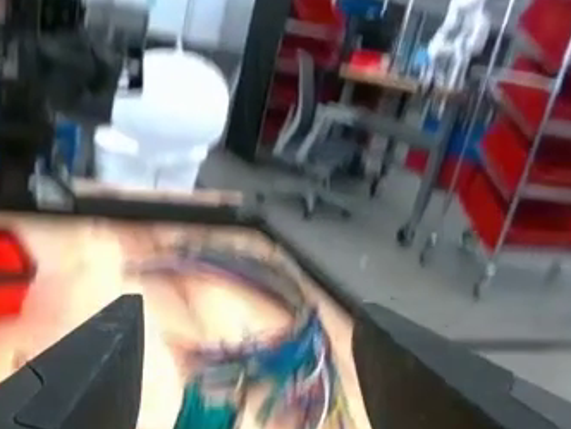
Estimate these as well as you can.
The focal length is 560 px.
From the camera, how far is the spot at (248, 121)? Roughly is fine.

17 feet

The spot at (165, 305): less than 4 feet from camera? Yes or no?

yes

What distance is the spot at (418, 250) from the camera at? Roughly is fine.

12 feet

Who's farther from the camera here, the spot at (265, 7) or the spot at (344, 211)?

the spot at (265, 7)

From where the camera stands, is the spot at (341, 112) or the spot at (341, 254) closer?

the spot at (341, 254)

Any idea how far the spot at (344, 211) is from the spot at (341, 254)? Roughly is fine.

3 feet

Q: distance between the spot at (418, 250) and the spot at (248, 121)? Roughly is fine.

7 feet

